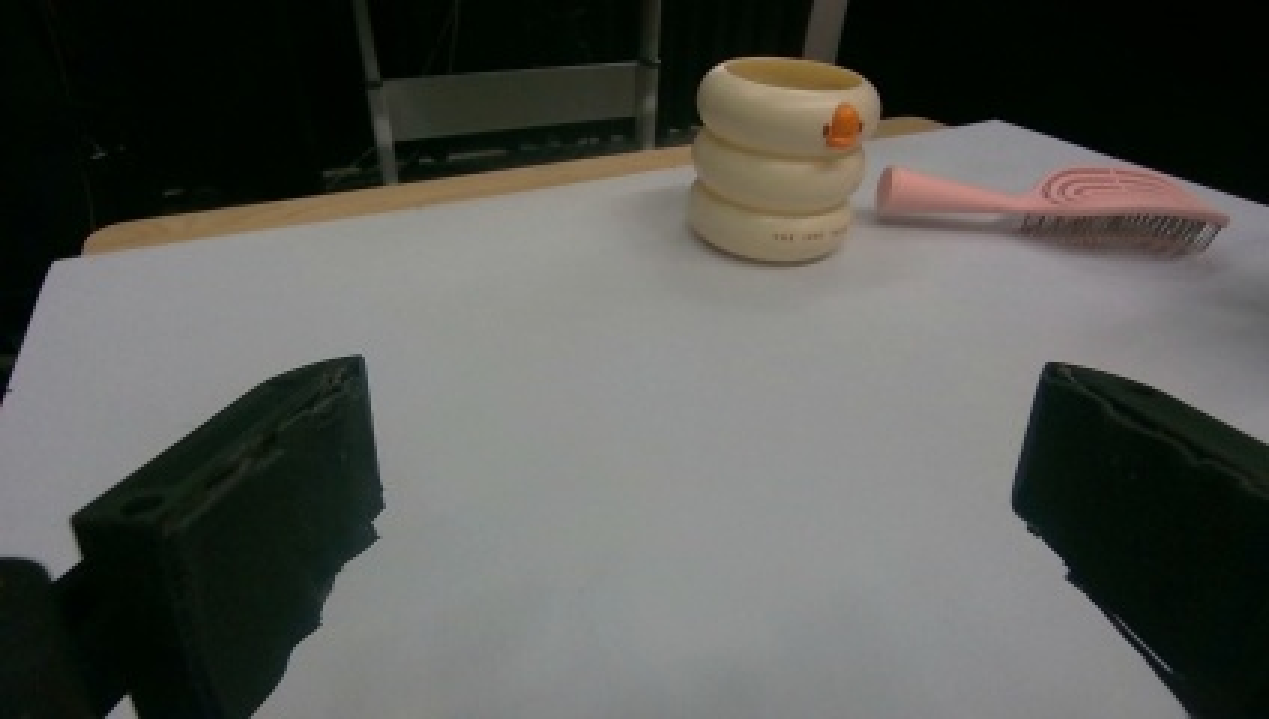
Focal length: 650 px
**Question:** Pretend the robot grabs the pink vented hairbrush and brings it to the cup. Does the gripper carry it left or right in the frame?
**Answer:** left

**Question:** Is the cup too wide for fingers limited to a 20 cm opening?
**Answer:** nope

